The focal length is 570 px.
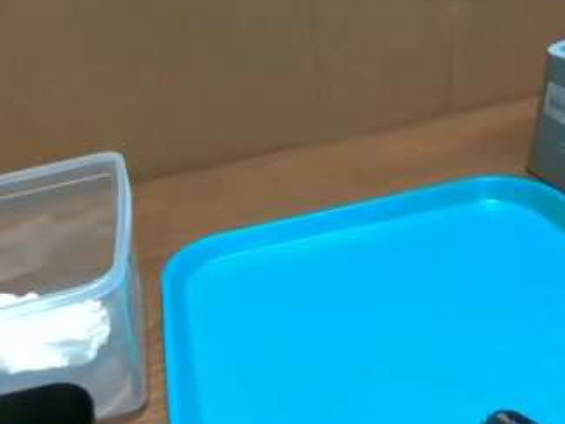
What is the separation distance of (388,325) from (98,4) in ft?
1.295

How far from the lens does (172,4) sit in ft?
1.762

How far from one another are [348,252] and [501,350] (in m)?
0.136

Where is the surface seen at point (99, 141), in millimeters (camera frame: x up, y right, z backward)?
(75, -195, -586)

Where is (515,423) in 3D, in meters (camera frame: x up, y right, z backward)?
(-0.033, 0.035, -0.090)

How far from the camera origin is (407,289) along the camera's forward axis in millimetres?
391

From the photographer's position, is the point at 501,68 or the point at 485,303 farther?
the point at 501,68

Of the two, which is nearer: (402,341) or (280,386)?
(280,386)

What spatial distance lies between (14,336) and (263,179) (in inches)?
13.64

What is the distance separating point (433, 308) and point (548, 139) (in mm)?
205

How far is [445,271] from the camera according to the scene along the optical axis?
0.404 meters

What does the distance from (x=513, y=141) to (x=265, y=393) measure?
0.391m

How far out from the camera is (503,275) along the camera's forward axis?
1.289ft

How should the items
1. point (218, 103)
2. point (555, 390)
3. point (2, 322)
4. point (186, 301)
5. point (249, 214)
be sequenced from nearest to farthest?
point (2, 322) < point (555, 390) < point (186, 301) < point (249, 214) < point (218, 103)

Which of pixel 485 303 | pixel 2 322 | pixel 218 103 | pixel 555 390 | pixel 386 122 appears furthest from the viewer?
pixel 386 122

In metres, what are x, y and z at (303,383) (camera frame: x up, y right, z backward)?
(-0.098, 0.011, -0.324)

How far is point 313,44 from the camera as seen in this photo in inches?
23.00

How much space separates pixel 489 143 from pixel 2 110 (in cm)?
49.0

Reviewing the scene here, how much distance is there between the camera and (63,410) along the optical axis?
27.7cm

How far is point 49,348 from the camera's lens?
0.270m

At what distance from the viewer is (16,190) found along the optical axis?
0.398m

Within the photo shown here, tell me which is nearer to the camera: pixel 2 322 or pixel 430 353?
pixel 2 322

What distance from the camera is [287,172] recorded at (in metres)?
0.584
